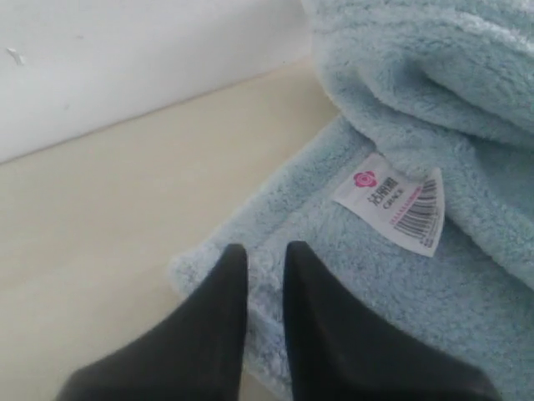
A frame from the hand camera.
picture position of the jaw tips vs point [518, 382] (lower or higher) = higher
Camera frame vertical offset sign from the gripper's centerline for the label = up
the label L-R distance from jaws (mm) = 48 right
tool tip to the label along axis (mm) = 36
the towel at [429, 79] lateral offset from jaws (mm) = 51 right
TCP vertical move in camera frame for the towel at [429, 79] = up
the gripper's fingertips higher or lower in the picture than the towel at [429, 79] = lower
